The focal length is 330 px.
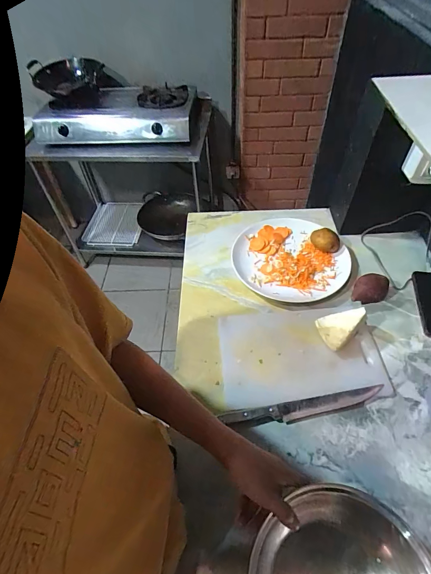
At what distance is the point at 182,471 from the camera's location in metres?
0.493

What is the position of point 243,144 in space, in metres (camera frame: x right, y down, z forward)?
(0.149, -0.755, 1.730)

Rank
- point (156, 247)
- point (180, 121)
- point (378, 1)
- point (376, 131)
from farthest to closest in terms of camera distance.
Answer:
point (156, 247) → point (180, 121) → point (378, 1) → point (376, 131)

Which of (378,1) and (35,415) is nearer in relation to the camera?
(35,415)

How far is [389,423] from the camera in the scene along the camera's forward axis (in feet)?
1.812

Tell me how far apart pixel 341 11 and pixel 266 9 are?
32.5 cm

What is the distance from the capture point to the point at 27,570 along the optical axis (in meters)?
0.215

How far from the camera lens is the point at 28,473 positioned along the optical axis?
228mm

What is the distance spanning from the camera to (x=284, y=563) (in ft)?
1.519

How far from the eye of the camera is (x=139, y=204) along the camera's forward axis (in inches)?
83.04

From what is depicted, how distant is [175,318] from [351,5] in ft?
5.229

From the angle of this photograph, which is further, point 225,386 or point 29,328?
point 225,386

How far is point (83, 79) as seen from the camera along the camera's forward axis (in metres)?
1.470

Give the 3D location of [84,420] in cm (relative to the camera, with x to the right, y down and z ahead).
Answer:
(-11.4, 11.6, 28.5)

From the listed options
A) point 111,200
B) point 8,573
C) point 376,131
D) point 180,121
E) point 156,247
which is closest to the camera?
point 8,573

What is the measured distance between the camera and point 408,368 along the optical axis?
611 millimetres

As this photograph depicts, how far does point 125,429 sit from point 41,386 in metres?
0.117

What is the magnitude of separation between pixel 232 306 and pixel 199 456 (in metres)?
0.321

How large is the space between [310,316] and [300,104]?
132.3 cm

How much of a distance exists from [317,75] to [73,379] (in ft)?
5.541

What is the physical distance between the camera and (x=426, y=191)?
71.0 cm

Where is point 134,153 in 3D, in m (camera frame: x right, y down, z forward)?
(-0.366, -0.601, 1.475)
